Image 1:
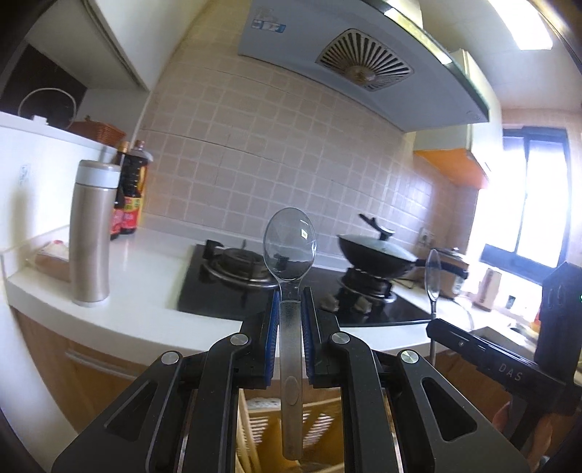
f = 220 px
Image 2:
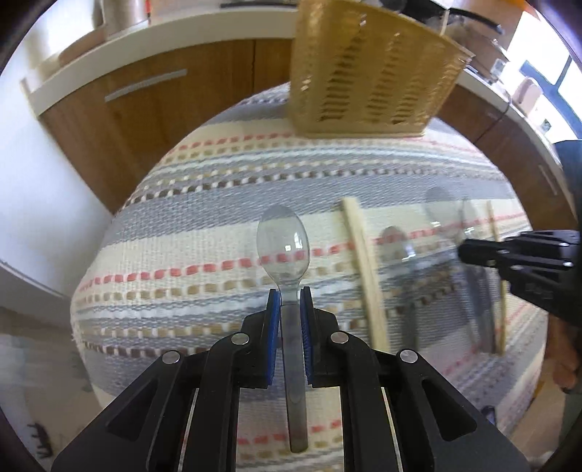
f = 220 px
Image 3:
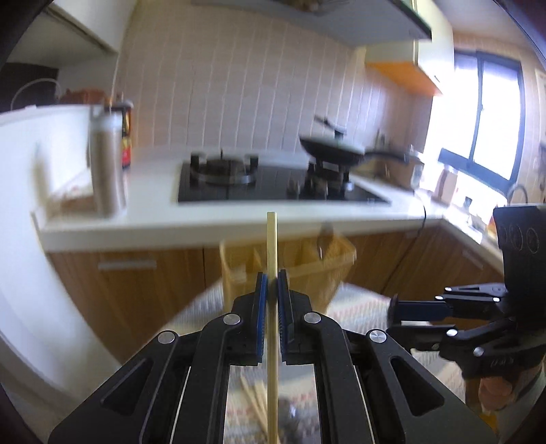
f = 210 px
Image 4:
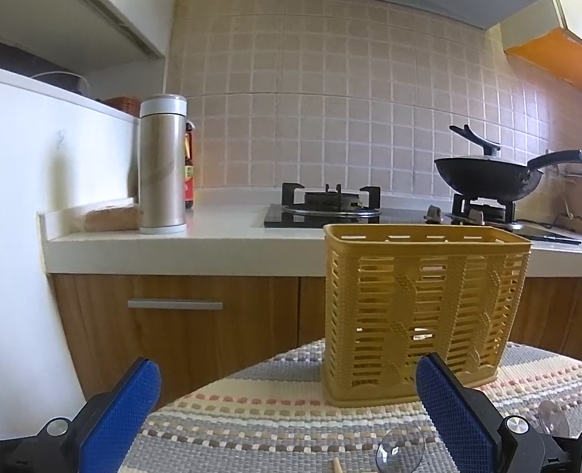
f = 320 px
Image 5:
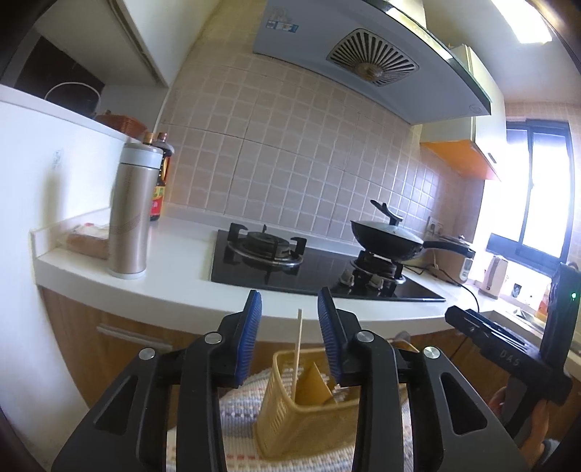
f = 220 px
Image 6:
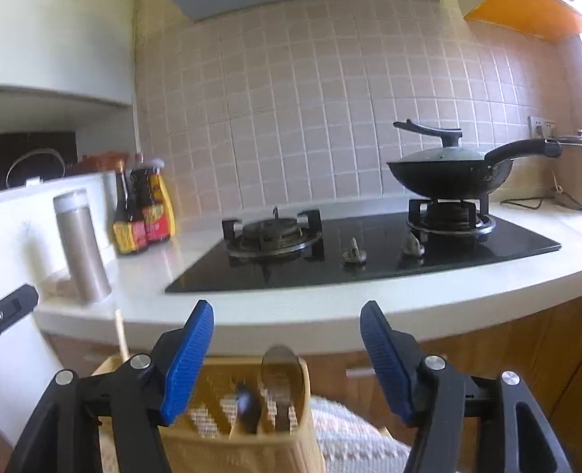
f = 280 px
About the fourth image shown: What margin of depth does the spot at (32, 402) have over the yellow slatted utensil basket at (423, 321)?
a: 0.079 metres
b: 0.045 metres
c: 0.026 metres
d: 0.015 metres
a

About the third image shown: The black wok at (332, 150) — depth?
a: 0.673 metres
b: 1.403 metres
a

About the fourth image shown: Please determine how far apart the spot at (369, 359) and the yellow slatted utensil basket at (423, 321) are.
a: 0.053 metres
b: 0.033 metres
a

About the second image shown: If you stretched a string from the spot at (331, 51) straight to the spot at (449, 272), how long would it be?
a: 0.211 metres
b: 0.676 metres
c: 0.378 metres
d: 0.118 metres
a

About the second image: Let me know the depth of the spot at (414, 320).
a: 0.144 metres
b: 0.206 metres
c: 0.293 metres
a

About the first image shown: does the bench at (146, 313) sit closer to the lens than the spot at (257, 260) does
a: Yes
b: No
a

